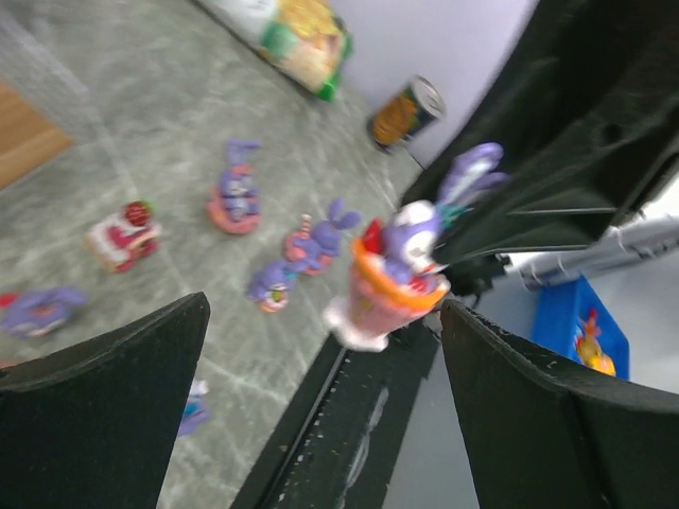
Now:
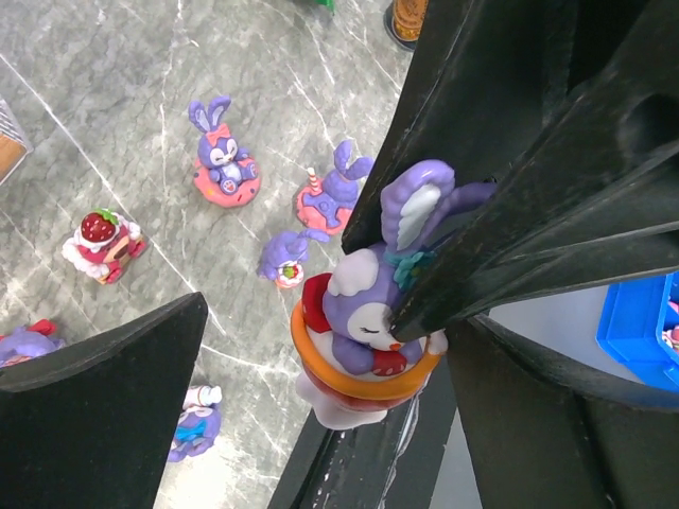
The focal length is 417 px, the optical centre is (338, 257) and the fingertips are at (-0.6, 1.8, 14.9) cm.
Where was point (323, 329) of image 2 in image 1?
[380, 251]
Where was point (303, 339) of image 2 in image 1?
[365, 257]
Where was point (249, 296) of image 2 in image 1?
[236, 313]
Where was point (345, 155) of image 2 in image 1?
[339, 208]
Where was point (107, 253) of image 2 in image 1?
[133, 241]
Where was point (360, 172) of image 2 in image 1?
[348, 222]
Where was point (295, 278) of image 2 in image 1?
[280, 302]
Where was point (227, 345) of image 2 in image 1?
[211, 352]
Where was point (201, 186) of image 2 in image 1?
[212, 209]
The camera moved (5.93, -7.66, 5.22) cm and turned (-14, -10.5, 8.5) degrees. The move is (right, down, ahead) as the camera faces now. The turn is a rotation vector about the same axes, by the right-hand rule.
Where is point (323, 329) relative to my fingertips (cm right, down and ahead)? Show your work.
In image 1: (380, 251)
Lens distortion: small
With the camera's turn undone = (380, 251) rotated by (14, 10.5, -8.5) degrees = (453, 132)
Shift in y = 132 - 329 = -197 px
Pixels from centre = 132 - 257 = -125 px
Depth = (focal length * move down - pixels from centre * move ahead) / shift = (417 * (-7.66) - (-125) * 5.22) / (-197) = (-3194.22 - (-652.5)) / (-197) = -2541.72 / (-197) = 12.9 cm
Right of the camera = (x - centre x) * depth / focal length = (323 - 338) * 12.9 / 417 = -0.5 cm
Down from the camera = (y - centre y) * depth / focal length = (329 - 257) * 12.9 / 417 = 2.2 cm
From the fingertips = (right, down, depth) - fingertips = (-0.5, 2.2, 12.9) - (-0.6, 1.8, 14.9) = (0.1, 0.4, -2.0) cm
Between the fingers? maybe
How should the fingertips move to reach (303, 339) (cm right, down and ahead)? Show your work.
In image 1: (365, 257)
Lens distortion: small
With the camera's turn undone = (365, 257) rotated by (14, 10.5, -8.5) degrees = (438, 141)
Shift in y = 141 - 339 = -198 px
Pixels from centre = 141 - 257 = -116 px
Depth = (focal length * move down - pixels from centre * move ahead) / shift = (417 * (-7.66) - (-116) * 5.22) / (-198) = (-3194.22 - (-605.52)) / (-198) = -2588.7 / (-198) = 13.1 cm
Right of the camera = (x - centre x) * depth / focal length = (303 - 338) * 13.1 / 417 = -1.1 cm
Down from the camera = (y - centre y) * depth / focal length = (339 - 257) * 13.1 / 417 = 2.6 cm
From the fingertips = (right, down, depth) - fingertips = (-1.1, 2.6, 13.1) - (-0.6, 1.8, 14.9) = (-0.5, 0.8, -1.8) cm
Between the fingers? yes
